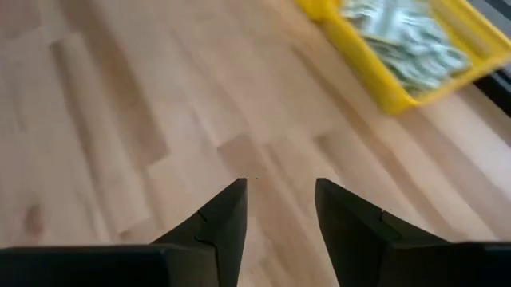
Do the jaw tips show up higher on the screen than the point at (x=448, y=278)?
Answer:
Yes.
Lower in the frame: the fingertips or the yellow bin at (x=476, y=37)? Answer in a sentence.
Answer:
The fingertips are lower in the frame.
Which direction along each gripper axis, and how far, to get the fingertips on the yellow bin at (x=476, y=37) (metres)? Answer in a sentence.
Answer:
It needs 0.193 m to the right, 0.066 m up and 0.169 m forward.
